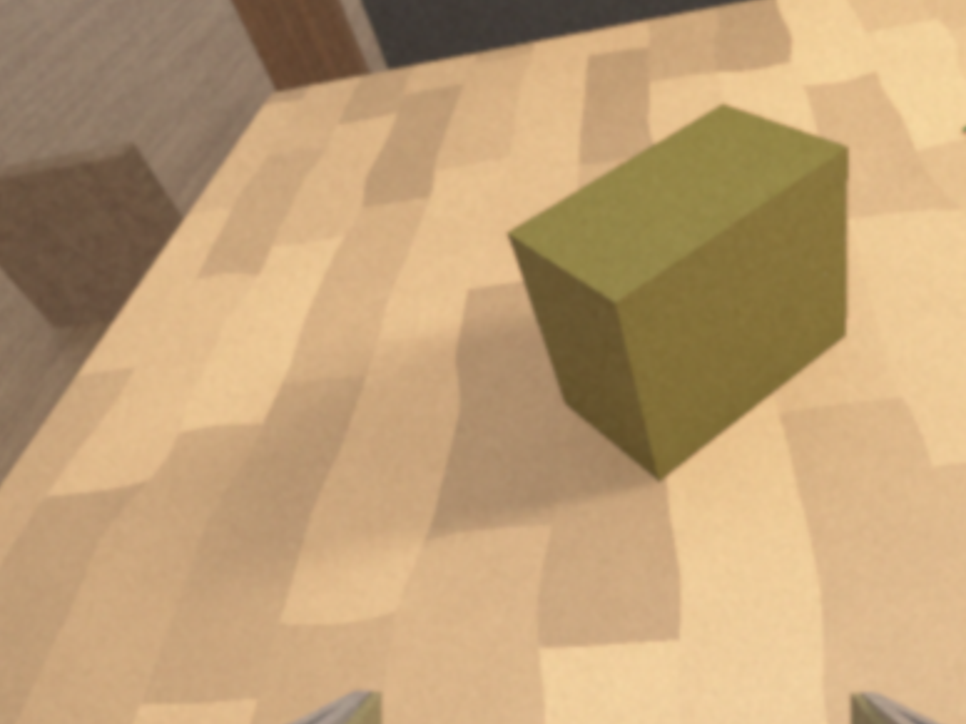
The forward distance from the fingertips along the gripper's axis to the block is 2 inches.
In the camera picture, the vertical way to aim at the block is up.
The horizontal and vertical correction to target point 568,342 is 0 inches left and 3 inches up.
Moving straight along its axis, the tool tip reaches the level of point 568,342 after 3 inches.
